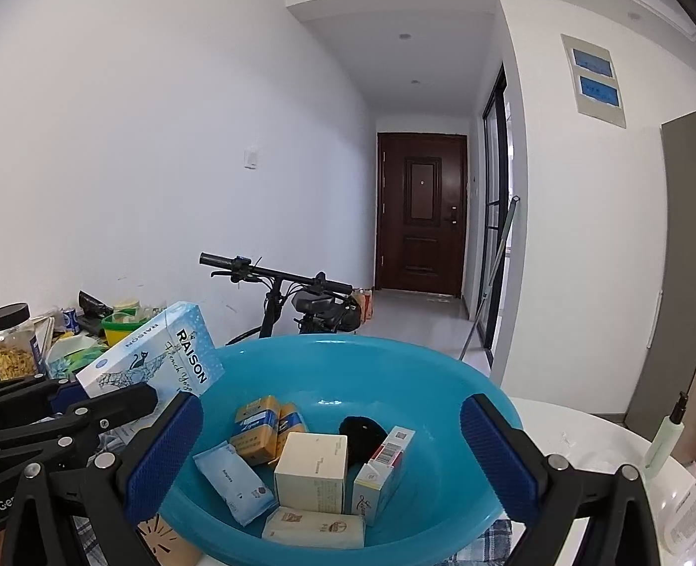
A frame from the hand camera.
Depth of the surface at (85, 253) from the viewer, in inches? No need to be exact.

approximately 23 inches

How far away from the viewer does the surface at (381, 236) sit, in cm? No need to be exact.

approximately 417 centimetres

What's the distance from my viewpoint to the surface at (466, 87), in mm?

approximately 2587 millimetres

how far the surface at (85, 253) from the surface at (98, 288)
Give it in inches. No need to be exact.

approximately 4 inches

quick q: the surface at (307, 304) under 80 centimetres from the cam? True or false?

false

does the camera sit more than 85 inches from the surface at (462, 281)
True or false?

true

